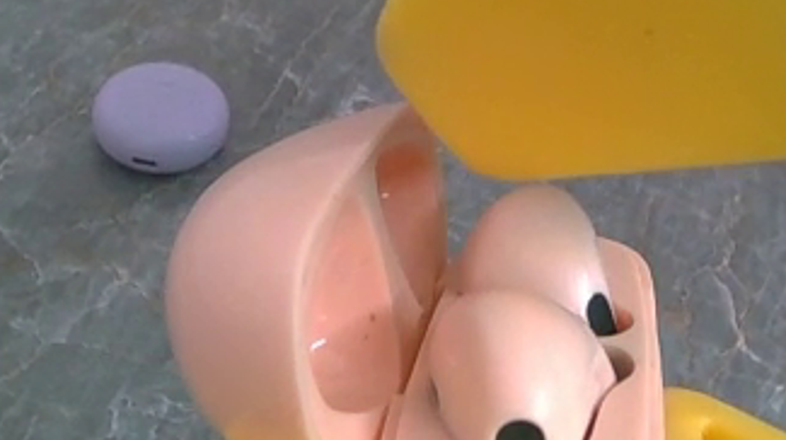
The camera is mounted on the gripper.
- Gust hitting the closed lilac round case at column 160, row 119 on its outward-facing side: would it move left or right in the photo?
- Right.
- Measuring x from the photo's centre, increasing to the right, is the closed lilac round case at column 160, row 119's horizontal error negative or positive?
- Negative.
